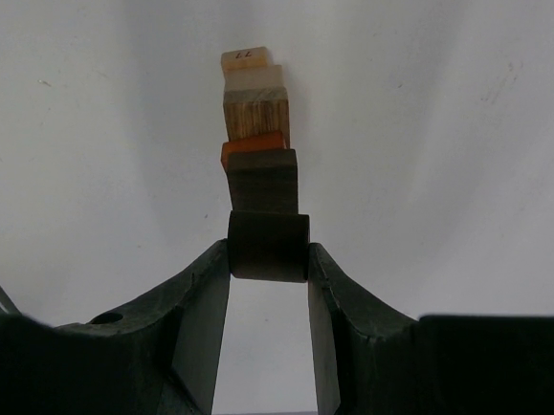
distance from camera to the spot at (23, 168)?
Its depth is about 258mm.

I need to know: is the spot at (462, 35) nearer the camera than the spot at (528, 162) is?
Yes

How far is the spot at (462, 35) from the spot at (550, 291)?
Approximately 322mm.

